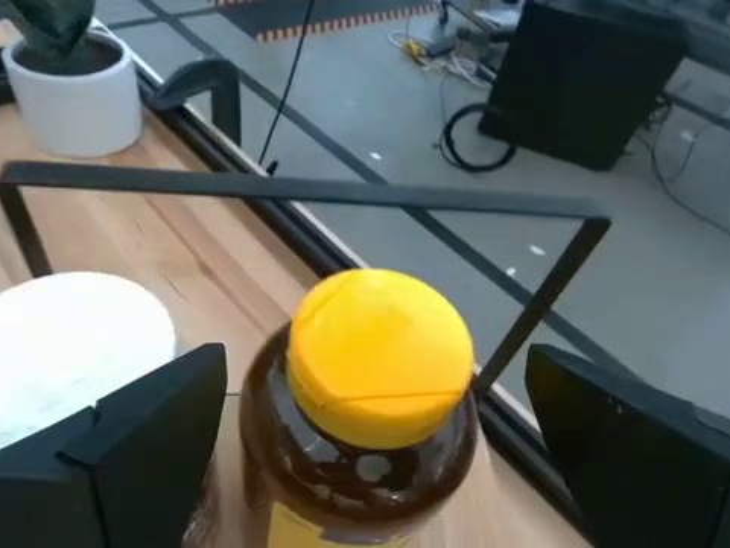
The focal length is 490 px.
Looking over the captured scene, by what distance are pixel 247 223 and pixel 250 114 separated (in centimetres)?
176.1

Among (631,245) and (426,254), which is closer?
(426,254)

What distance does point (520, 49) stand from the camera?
189.7cm

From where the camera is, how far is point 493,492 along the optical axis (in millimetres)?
239

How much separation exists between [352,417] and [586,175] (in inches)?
89.63

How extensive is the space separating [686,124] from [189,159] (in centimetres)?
293.0

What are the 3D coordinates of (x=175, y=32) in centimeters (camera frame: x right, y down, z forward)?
(-94.8, -120.5, 240.3)

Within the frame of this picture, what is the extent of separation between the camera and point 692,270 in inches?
71.76

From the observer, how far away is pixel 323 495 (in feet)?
0.34

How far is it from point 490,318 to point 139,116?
1214 mm

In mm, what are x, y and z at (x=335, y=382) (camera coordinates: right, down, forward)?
(-6, 21, 94)

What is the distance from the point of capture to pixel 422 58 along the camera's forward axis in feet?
8.62

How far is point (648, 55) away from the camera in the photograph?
180.6cm

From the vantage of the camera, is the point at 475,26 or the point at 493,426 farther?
the point at 475,26

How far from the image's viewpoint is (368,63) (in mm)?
2508

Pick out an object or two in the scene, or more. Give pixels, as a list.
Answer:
- amber yellow-capped bottle (376, 387)

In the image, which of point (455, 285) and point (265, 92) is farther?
point (265, 92)

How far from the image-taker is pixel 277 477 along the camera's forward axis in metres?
0.10
